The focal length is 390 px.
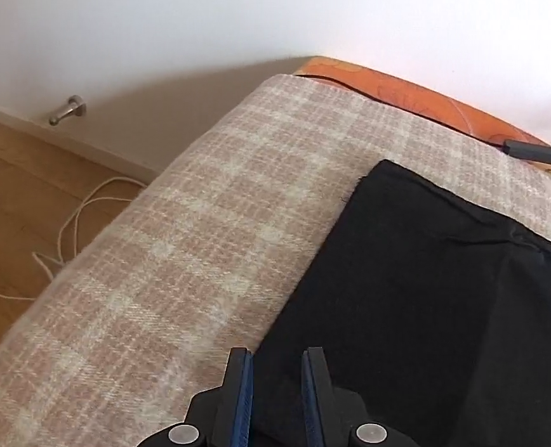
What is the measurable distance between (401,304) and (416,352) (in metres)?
0.028

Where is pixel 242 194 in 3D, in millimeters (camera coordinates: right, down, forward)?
(-20, -18, 244)

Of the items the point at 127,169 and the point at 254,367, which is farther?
the point at 127,169

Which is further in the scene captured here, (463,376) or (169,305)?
(169,305)

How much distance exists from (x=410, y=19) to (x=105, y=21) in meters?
0.468

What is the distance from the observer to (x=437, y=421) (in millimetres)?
145

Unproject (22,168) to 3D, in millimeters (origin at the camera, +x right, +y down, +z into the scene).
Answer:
(-590, -140, 772)

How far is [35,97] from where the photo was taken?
29.58 inches

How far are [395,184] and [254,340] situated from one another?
0.475 ft

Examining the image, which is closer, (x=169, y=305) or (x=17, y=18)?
(x=169, y=305)

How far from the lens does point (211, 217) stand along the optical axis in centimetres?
22.8

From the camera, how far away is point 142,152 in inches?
28.22

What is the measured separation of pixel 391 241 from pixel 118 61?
0.573 m

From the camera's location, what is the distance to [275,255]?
212mm

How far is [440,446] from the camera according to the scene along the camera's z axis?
138 mm

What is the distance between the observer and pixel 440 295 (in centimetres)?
19.1

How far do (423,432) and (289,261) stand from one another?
111 millimetres

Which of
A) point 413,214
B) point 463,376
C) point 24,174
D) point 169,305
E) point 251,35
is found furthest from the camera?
point 24,174

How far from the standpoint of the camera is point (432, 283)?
19.8cm

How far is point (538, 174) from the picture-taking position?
0.303 meters

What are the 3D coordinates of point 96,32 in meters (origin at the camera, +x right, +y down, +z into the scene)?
(-0.302, -0.332, 0.560)

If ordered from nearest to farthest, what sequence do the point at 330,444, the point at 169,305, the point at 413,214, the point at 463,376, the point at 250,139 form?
the point at 330,444
the point at 463,376
the point at 169,305
the point at 413,214
the point at 250,139

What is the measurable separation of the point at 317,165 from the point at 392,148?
0.071 metres
